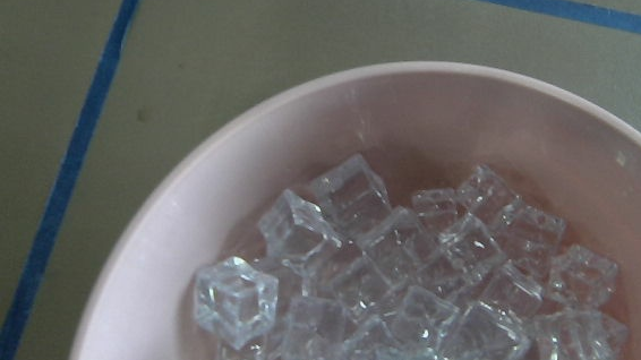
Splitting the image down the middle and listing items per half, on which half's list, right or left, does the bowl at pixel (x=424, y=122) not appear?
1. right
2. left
2
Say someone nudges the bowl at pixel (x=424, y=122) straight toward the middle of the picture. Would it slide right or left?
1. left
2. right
1
